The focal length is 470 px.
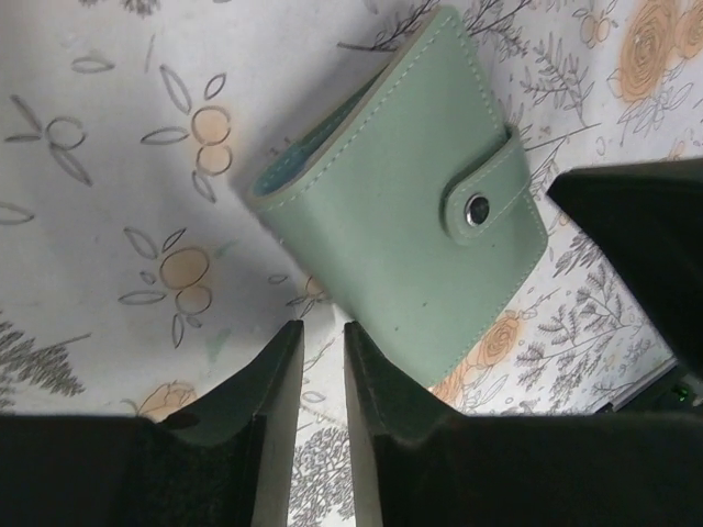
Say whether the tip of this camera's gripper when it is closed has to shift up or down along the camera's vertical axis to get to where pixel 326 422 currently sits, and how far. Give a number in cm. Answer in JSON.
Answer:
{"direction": "down", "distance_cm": 3.9}

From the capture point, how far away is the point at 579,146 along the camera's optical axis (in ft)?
0.675

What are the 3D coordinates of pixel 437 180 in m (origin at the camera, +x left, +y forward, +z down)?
(-0.025, 0.137, -0.024)

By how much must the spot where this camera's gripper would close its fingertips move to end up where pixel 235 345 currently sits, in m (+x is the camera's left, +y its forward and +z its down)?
(0.026, -0.010, 0.004)

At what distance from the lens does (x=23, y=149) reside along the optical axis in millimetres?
92

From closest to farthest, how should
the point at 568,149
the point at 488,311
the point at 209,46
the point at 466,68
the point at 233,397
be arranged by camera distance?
1. the point at 233,397
2. the point at 209,46
3. the point at 466,68
4. the point at 488,311
5. the point at 568,149

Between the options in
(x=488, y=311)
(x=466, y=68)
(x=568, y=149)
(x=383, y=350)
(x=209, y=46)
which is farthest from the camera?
(x=568, y=149)

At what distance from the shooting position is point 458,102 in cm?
13.2

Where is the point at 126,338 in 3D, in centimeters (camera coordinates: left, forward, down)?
(5.8, 11.9, 1.9)

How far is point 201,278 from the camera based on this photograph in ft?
0.410

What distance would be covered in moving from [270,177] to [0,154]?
0.057 meters

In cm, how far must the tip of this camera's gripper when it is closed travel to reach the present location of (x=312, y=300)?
0.9

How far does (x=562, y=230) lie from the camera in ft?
0.730

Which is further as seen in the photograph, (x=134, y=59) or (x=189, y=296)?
(x=189, y=296)

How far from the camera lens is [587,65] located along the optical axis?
189 millimetres

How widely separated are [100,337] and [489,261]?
0.123 meters

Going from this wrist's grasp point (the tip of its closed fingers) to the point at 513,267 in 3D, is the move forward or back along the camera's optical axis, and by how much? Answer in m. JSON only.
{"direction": "forward", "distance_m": 0.028}

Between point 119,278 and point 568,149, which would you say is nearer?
point 119,278

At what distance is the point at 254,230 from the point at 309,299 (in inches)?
1.25

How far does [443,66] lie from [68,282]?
10.7 centimetres

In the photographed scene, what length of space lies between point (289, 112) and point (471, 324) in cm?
10.0

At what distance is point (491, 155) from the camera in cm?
14.9

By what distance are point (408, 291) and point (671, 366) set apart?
357mm

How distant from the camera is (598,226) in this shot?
0.171 metres

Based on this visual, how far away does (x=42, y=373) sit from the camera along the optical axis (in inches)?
4.31

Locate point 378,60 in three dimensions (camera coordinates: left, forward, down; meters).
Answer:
(-0.007, 0.133, -0.057)

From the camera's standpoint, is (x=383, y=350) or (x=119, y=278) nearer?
(x=119, y=278)
